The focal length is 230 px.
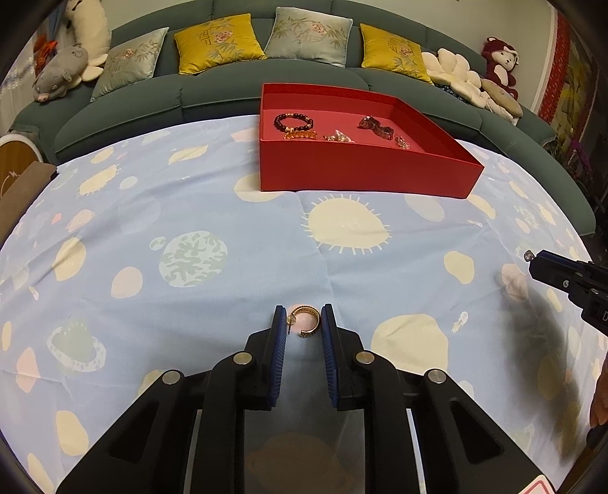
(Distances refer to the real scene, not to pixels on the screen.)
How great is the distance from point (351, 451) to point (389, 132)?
38.1 centimetres

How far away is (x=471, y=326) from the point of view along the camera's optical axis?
133 millimetres

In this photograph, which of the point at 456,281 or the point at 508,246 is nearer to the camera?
the point at 456,281

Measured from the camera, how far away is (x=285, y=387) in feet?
0.351

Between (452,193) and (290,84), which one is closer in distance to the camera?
(452,193)

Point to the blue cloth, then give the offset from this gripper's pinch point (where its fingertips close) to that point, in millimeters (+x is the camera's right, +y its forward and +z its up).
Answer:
(228,213), offset (-61, 48, 68)

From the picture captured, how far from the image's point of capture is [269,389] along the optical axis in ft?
0.220

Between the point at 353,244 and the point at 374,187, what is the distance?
0.075 metres

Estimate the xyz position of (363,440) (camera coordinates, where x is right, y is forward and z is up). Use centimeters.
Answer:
(3.0, 9.0, -9.4)

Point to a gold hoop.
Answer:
[304,322]

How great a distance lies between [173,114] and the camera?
643 millimetres

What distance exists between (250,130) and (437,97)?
3.374 ft

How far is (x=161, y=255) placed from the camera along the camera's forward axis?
0.149 meters

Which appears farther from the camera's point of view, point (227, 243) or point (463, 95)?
point (463, 95)

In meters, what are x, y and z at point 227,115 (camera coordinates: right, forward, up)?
(-0.276, 0.696, 0.497)

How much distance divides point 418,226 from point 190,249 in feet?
0.611

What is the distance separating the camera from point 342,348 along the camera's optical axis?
84mm

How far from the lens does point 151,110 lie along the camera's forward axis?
0.593 m

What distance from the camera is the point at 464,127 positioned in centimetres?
83.2
